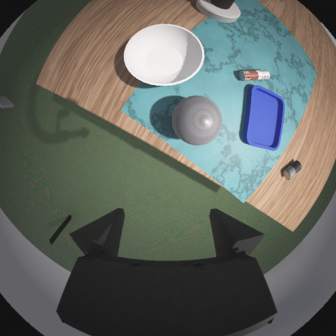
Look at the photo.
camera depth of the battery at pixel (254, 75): 14.5 cm
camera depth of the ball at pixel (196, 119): 13.0 cm
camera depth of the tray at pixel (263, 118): 18.5 cm
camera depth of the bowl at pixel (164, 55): 15.0 cm
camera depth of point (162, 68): 15.9 cm
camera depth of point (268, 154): 21.1 cm
